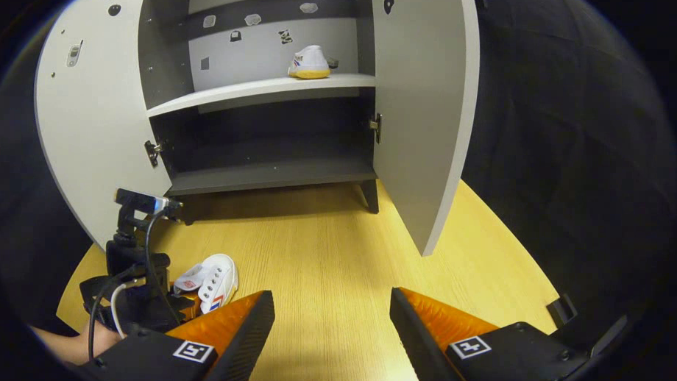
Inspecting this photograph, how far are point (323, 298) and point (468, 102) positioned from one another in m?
0.381

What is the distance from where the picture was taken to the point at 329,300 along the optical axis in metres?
0.361

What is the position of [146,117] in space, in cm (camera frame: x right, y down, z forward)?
(-38.3, -16.9, 33.2)

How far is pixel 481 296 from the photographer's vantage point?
1.116ft

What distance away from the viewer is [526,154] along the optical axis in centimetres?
66.7

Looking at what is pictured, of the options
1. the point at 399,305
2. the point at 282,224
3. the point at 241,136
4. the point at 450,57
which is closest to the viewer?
the point at 399,305

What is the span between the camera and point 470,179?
3.241ft

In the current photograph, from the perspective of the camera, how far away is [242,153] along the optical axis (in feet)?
1.893

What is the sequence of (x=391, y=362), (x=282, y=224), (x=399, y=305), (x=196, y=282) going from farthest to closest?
(x=282, y=224) > (x=196, y=282) > (x=391, y=362) > (x=399, y=305)

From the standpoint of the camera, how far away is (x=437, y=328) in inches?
3.42

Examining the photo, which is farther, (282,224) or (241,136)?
(241,136)

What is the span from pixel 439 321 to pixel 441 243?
42.1 cm

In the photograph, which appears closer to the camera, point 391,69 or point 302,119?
point 391,69

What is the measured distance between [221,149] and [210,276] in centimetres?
43.5

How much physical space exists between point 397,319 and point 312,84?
0.381 m

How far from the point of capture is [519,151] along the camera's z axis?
0.698 m

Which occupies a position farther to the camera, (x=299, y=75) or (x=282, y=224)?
(x=282, y=224)

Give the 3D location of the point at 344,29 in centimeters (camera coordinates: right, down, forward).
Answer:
(2.2, -51.5, 51.7)

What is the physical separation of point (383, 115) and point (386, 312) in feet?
1.227

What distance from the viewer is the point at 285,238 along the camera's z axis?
1.620 ft

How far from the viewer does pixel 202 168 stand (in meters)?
0.508

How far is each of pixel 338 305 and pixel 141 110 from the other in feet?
1.810

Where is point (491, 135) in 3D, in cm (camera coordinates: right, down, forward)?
(64.8, -26.1, 81.6)
